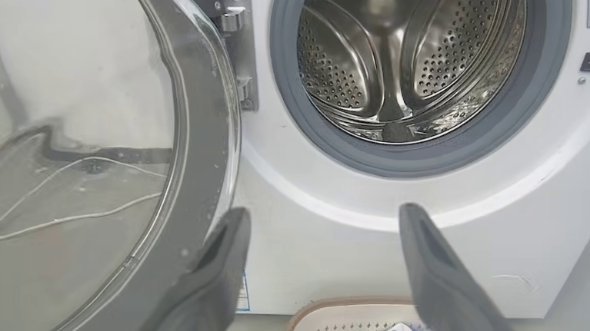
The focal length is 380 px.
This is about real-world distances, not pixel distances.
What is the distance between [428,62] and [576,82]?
1.248ft

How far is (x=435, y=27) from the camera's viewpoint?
74.1cm

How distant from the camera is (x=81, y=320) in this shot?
1.019 feet

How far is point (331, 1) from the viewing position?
29.46 inches

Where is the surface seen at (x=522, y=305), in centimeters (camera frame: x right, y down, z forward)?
(39.3, 24.3, 59.6)

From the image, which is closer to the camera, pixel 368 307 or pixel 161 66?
pixel 161 66

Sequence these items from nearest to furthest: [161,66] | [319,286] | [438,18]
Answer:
[161,66] → [319,286] → [438,18]

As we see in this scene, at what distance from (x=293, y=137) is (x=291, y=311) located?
32.5cm

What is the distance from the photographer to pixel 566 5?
1.250 feet

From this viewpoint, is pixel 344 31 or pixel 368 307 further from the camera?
pixel 344 31

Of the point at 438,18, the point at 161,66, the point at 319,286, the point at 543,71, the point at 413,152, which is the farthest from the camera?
the point at 438,18

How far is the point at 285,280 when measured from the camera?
60.8 cm

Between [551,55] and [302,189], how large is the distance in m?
0.35

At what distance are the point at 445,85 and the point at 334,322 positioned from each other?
53.6 cm

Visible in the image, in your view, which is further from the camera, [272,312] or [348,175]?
[272,312]

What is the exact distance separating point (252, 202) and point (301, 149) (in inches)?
3.98

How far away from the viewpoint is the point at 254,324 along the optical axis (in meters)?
0.68

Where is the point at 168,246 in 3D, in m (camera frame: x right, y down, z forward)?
(-0.116, 0.076, 0.359)

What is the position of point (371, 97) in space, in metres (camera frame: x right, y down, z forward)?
(0.168, -0.149, 0.838)

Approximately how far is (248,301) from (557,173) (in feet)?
1.67

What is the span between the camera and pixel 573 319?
63.5 cm

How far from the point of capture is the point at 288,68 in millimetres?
455

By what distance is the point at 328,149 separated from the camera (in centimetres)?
50.0
